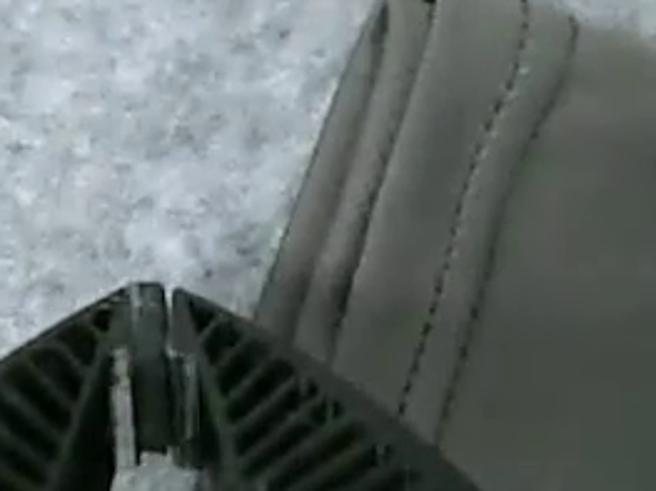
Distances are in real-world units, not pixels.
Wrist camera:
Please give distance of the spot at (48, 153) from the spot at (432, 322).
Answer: 2.0 in.
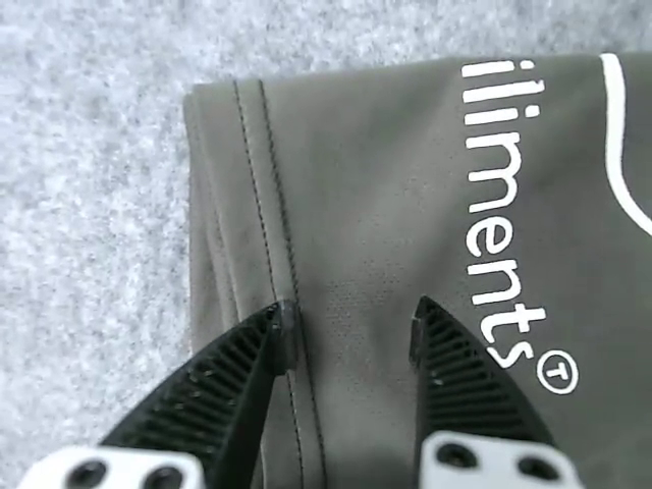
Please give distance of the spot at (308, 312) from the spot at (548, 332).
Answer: 2.6 in.
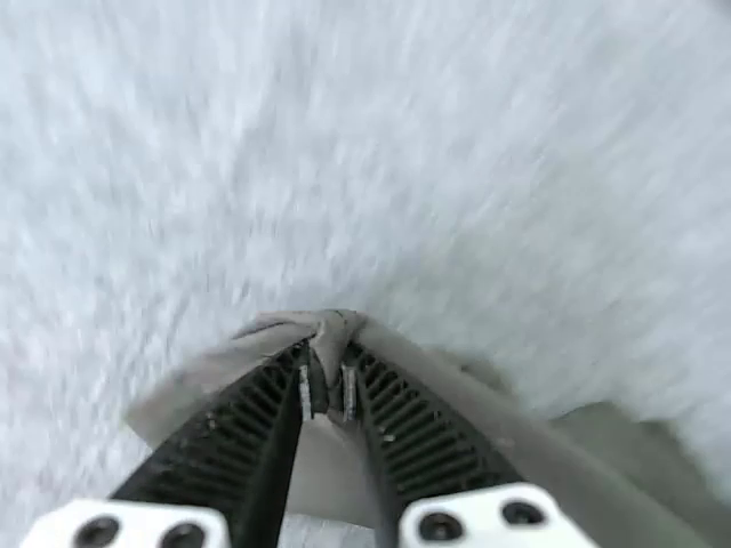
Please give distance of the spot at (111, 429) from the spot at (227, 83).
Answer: 7.9 in.
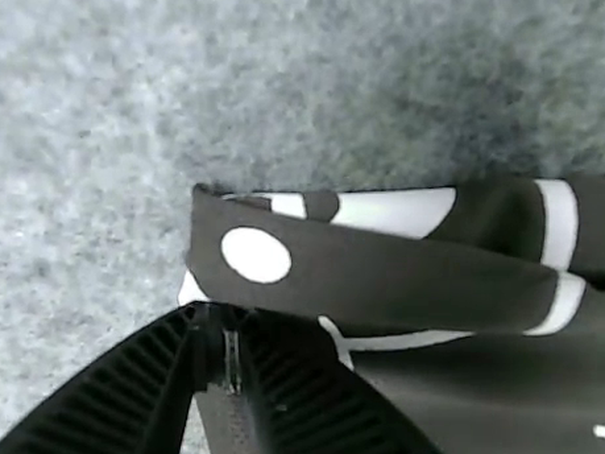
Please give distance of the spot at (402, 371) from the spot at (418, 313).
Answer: 0.6 in.
